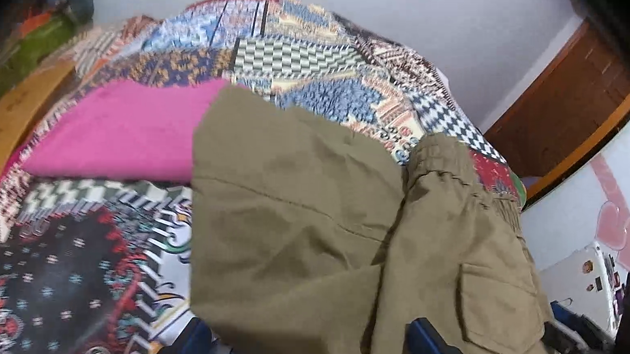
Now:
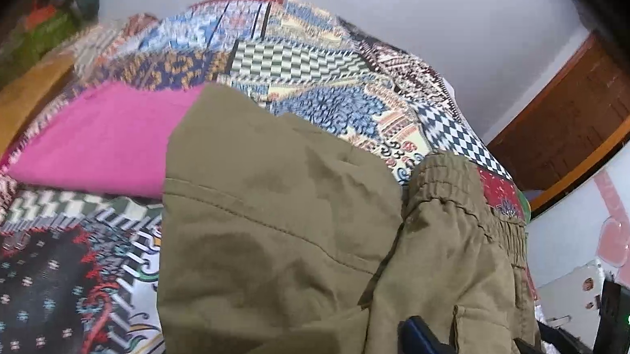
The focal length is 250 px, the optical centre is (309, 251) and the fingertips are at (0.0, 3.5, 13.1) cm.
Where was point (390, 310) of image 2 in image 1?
[399, 273]
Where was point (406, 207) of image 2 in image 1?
[406, 184]
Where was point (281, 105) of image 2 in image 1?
[285, 98]
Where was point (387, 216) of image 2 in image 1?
[390, 189]
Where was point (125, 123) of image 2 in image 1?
[139, 116]
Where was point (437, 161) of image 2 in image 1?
[432, 141]
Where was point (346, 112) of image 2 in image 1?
[346, 102]
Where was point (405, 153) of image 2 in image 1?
[402, 137]
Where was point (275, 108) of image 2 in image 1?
[280, 100]
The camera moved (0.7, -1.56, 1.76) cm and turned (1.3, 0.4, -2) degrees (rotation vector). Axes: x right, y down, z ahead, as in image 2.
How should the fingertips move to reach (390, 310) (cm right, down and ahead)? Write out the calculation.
In image 1: (399, 273)
Lens distortion: too large to triangulate
Depth ≈ 10.7 cm
Right of the camera ≈ 3.6 cm
Down from the camera ≈ 2.7 cm
From the fingertips = (right, down, depth) - fingertips = (3.6, 2.7, 10.7) - (0.0, 3.5, 13.1) = (3.6, -0.8, -2.4) cm
Between the fingers? maybe
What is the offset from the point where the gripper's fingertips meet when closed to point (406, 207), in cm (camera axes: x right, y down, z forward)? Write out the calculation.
In image 1: (406, 184)
Lens distortion: too large to triangulate
Depth ≈ 15.1 cm
Right of the camera ≈ 6.2 cm
Down from the camera ≈ -2.8 cm
From the fingertips = (right, down, depth) - fingertips = (6.2, -2.8, 15.1) - (0.0, 3.5, 13.1) = (6.2, -6.3, 2.0) cm
Between the fingers? no
